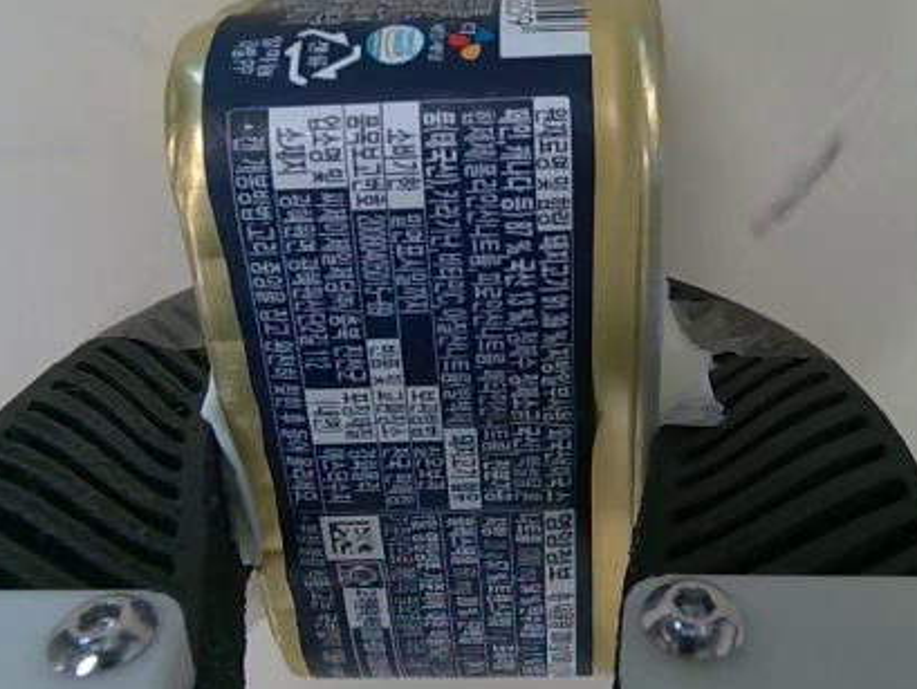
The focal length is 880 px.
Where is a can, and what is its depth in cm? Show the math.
Location: (384, 239)
Edge pixels: (204, 329), (659, 321)
Apparent span = sqrt((659 - 204)**2 + (329 - 321)**2) = 455 px
True span ~ 4.5 cm
Depth = focal length * true span / apparent span = 880 * 4.5 / 455 = 8.7 cm
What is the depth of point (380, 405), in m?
0.091
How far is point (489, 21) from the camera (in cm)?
8.1
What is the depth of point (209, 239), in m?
0.084
